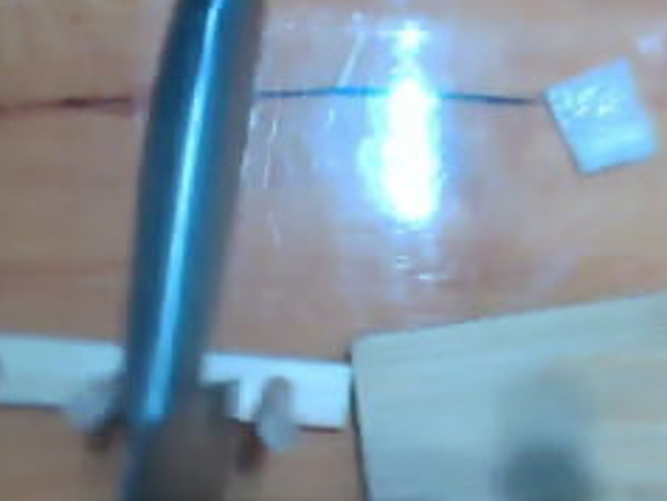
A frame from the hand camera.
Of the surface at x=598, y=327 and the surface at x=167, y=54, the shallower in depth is the surface at x=167, y=54.
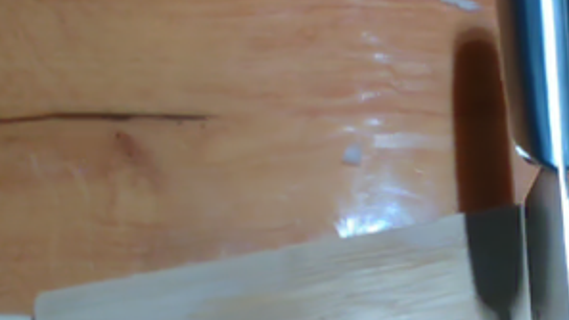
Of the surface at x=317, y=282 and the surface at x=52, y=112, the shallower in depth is the surface at x=317, y=282.
